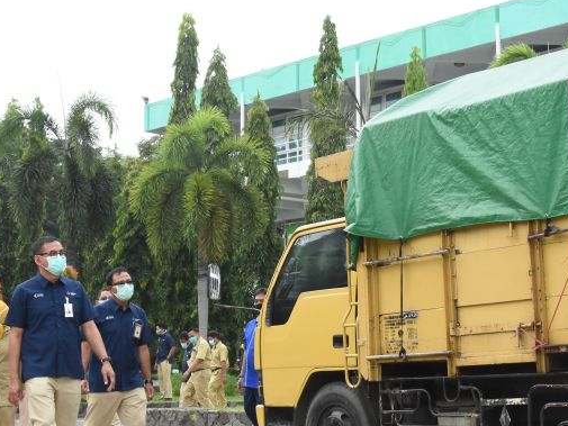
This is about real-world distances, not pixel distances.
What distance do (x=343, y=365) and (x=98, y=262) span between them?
3335 centimetres

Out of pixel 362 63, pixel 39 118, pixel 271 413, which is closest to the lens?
pixel 271 413

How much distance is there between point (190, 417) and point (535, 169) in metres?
13.7

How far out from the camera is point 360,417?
10.3 metres

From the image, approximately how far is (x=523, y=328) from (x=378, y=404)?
1999mm

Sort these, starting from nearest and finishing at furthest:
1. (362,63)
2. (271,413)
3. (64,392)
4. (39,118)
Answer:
(64,392), (271,413), (39,118), (362,63)

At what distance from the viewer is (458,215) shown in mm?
9164

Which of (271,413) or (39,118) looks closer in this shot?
(271,413)

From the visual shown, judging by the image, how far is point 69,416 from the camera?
908 cm

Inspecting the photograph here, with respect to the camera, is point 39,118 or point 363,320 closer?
point 363,320

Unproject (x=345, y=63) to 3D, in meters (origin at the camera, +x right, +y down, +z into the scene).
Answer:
(2.23, -5.38, 43.89)

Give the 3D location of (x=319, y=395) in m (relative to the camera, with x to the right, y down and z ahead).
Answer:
(0.32, 1.59, 10.74)

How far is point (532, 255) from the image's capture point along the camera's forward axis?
866cm

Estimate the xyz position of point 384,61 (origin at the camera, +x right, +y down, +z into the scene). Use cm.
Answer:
(353, -536, 4299)

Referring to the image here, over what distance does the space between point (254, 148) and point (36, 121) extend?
8715mm

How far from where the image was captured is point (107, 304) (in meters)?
11.1

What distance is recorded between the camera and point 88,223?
36.3 meters

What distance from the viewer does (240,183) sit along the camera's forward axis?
28517 millimetres

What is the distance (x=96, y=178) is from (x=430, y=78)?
1370 centimetres

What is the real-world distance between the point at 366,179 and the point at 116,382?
2833mm

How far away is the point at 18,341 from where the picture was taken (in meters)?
9.11

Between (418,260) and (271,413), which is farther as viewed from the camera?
(271,413)

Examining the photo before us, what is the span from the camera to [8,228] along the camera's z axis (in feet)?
156
